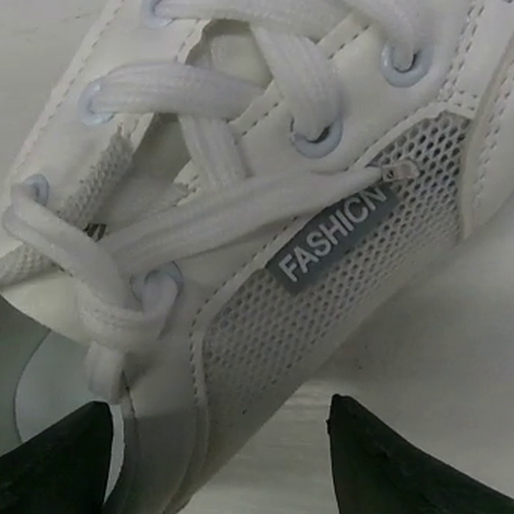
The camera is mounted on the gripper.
Sideways distance, fingertips to the white sneaker at x=122, y=253 (metres)?
left by 0.017
From where this photo was taken, how far away is the white sneaker at x=122, y=253 (metres)?
0.112
